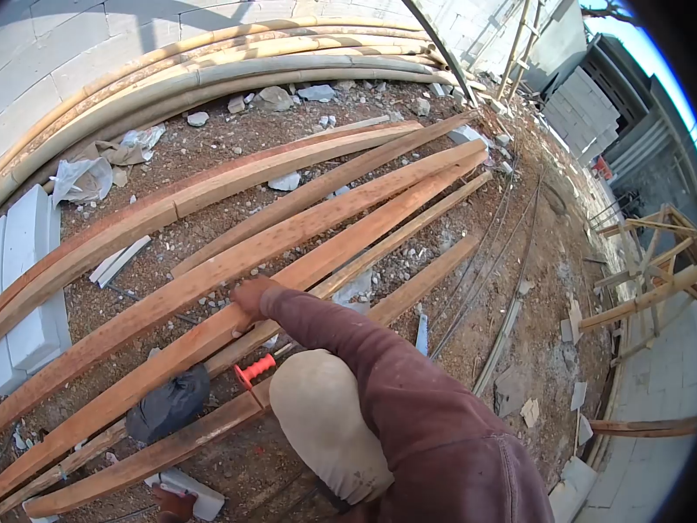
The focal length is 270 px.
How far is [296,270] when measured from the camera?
2.008 ft

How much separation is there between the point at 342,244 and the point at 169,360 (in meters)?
0.495

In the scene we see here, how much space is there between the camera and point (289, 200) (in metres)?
0.749

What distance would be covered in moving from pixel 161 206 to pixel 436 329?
0.871m

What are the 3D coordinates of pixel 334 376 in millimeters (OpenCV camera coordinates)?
(-15, 137, 300)

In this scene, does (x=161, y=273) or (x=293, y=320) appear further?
(x=161, y=273)

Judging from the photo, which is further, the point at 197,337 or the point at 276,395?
the point at 197,337

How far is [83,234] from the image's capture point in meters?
0.402

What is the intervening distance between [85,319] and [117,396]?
0.998 ft

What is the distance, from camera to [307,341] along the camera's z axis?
411mm

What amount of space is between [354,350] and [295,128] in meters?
0.913

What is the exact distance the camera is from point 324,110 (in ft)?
3.496

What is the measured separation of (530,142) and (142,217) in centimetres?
298.0

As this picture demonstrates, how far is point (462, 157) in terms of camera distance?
0.991m

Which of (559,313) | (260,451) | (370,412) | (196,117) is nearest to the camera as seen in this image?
(370,412)

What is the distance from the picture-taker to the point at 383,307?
70.7cm

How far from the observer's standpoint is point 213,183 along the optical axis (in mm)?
600

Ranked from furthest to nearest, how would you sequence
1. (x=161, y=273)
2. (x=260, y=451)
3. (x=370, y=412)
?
(x=161, y=273), (x=260, y=451), (x=370, y=412)

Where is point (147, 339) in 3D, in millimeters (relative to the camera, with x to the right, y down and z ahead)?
(-514, 196, 529)

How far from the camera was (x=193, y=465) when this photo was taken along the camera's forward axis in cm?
44.5

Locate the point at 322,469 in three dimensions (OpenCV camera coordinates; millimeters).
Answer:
(-26, 278, 280)

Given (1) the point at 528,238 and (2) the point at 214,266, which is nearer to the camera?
(2) the point at 214,266

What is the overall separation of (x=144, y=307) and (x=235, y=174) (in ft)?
1.323
